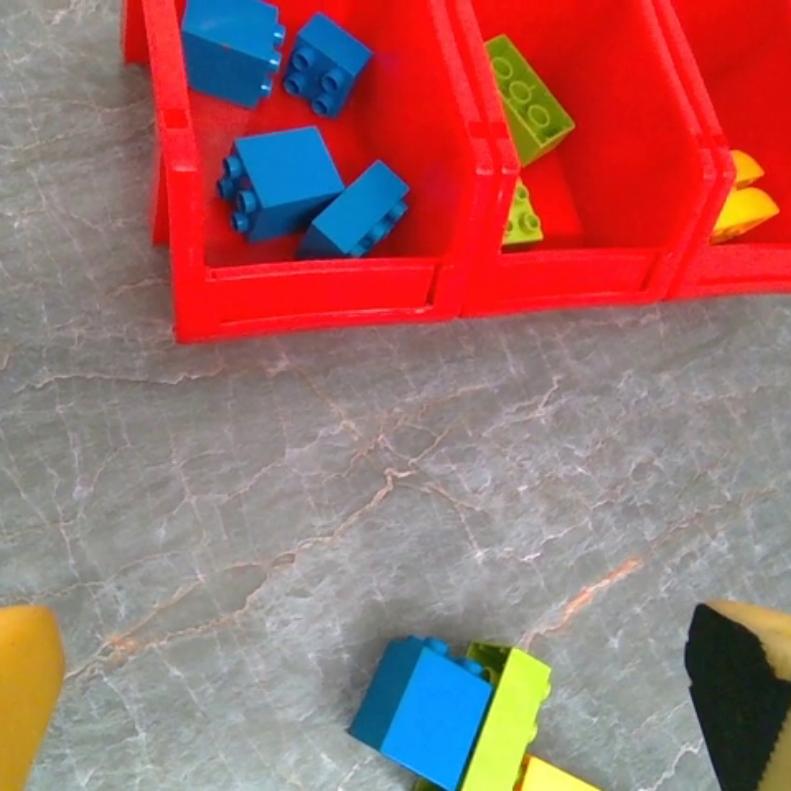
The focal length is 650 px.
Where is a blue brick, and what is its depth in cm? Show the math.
Pixel: (366, 213)
Opposite edges: (335, 202), (375, 245)
Apparent size = sqrt((375 - 335)^2 + (245 - 202)^2) = 59 px
Physical size: about 2.5 cm
Distance from the camera = focal length * physical size / apparent size = 650 * 2.5 / 59 = 27.5 cm
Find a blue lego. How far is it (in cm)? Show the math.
Pixel: (421, 716)
Opposite edges: (372, 680), (477, 733)
Apparent size = sqrt((477 - 372)^2 + (733 - 680)^2) = 118 px
Physical size: about 4.2 cm
Distance from the camera = focal length * physical size / apparent size = 650 * 4.2 / 118 = 23.1 cm
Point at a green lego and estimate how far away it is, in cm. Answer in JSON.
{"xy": [538, 122], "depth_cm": 34.5}
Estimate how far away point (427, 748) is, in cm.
22.3
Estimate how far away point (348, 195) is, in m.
0.271
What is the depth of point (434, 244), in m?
0.271
